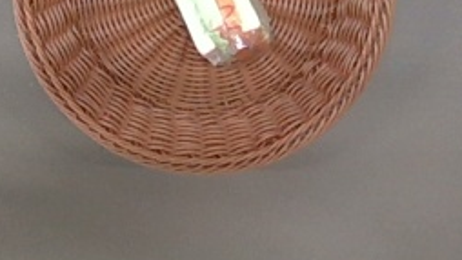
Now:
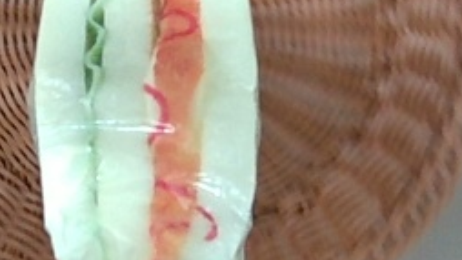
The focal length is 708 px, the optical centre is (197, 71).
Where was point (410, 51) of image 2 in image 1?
out of view
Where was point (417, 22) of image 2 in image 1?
out of view
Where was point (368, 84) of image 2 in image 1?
out of view
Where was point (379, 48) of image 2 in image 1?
out of view
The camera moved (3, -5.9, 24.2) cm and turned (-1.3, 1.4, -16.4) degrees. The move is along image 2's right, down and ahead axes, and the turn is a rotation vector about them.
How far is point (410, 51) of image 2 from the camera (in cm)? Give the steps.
Same point in image 1: out of view, so can't triangulate
Depth ~ 32.4 cm
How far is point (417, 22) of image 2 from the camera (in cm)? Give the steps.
Same point in image 1: out of view, so can't triangulate
Depth ~ 31.8 cm
